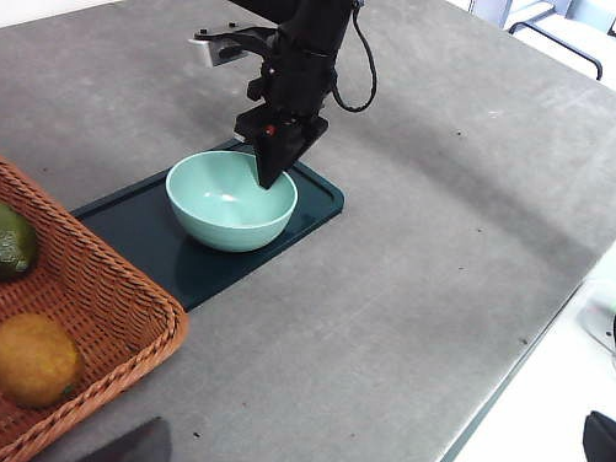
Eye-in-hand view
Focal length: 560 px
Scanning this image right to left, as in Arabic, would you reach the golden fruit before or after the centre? after
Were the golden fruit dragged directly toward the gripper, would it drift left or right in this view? right
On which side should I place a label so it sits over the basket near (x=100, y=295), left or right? left
